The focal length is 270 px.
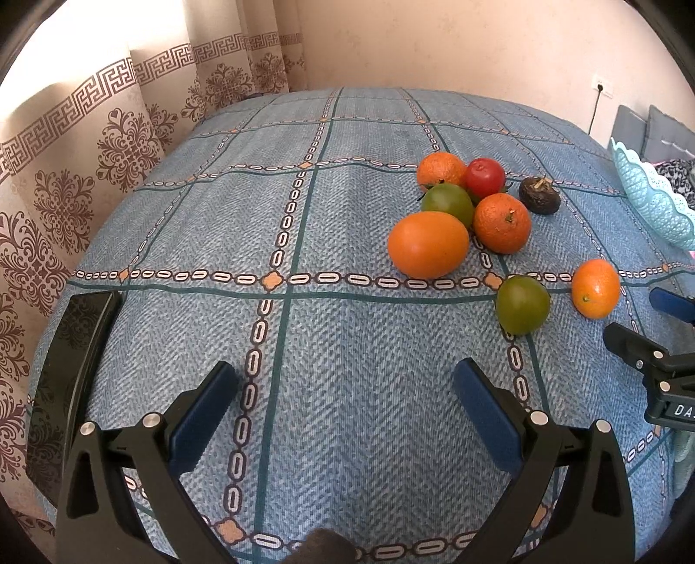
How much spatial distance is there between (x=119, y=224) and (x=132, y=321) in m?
0.140

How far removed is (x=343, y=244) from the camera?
15.8 cm

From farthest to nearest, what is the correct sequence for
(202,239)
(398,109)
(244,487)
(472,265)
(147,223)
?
(398,109), (147,223), (202,239), (472,265), (244,487)

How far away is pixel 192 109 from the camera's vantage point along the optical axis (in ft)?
1.197

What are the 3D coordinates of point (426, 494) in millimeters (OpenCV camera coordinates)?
(32, 82, 78)

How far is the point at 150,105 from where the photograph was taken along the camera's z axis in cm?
30.3

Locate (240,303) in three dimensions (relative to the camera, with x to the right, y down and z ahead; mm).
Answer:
(-55, 9, 135)

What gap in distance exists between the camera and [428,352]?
0.384 feet

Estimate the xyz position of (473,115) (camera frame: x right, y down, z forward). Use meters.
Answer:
(0.198, -0.263, 0.313)

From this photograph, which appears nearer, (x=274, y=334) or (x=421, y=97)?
(x=274, y=334)

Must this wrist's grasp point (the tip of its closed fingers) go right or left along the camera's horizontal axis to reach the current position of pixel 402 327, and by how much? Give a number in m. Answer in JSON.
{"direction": "right", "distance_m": 0.028}

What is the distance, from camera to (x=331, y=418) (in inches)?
3.93

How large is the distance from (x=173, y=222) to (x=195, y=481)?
0.192 metres

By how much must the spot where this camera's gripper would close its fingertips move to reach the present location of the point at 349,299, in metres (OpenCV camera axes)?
(0.003, -0.028, 0.004)

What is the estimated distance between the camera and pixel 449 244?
12.4 centimetres

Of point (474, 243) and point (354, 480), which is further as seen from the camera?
point (474, 243)

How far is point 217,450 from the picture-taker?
0.296 feet

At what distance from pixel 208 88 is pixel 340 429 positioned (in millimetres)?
707

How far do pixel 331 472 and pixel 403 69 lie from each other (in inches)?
50.73

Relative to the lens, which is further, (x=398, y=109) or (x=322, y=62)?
(x=322, y=62)

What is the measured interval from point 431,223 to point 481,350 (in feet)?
0.222

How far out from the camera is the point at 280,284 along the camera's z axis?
0.141m

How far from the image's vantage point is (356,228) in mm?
165

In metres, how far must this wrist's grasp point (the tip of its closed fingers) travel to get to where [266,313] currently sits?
0.045

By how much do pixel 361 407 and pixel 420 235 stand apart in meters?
0.083

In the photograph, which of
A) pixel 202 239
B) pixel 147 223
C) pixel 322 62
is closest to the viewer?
pixel 202 239

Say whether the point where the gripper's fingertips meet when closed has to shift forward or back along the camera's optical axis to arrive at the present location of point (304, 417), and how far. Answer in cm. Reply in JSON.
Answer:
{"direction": "back", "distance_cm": 3.0}
